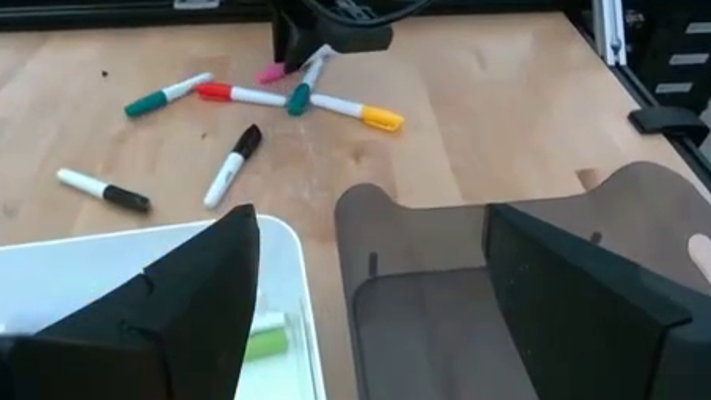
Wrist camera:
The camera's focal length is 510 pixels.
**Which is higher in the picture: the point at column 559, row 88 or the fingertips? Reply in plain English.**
In the picture, the point at column 559, row 88 appears higher than the fingertips.

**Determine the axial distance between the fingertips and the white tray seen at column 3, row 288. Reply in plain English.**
The along-axis distance from the fingertips to the white tray seen at column 3, row 288 works out to 12.2 cm.

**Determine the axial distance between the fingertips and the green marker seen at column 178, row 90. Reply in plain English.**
The along-axis distance from the fingertips to the green marker seen at column 178, row 90 works out to 35.9 cm.

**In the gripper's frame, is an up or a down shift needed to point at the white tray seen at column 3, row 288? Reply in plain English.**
To aim directly at the white tray seen at column 3, row 288, the end effector must shift, in its own frame, down.

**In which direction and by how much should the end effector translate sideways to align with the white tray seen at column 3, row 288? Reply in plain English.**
The left/right gap between the gripper fingers and the white tray seen at column 3, row 288 measures 17.5 cm to the left.

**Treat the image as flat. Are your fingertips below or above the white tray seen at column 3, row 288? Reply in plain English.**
In the image, the fingertips are above the white tray seen at column 3, row 288.

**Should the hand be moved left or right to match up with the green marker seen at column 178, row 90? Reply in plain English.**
Measured against the claw, the green marker seen at column 178, row 90 lies left.

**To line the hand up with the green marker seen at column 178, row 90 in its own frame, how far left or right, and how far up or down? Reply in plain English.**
The alignment correction needed for the green marker seen at column 178, row 90 in the gripper frame is 14.3 cm to the left and 6.7 cm down.

